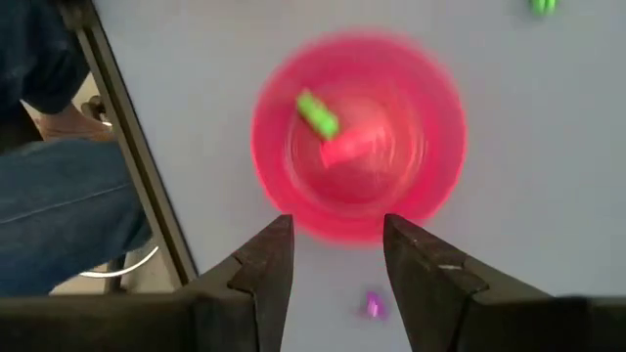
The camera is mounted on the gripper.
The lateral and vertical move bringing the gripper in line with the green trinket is 0.7 centimeters to the left and 2.0 centimeters up.
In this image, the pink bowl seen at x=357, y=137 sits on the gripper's right.
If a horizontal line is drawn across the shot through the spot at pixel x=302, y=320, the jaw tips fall above it.
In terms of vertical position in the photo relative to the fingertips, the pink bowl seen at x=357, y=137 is further up.
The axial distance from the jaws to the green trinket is 10.8 centimeters.
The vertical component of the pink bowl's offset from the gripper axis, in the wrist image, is 0.3 centimeters up.
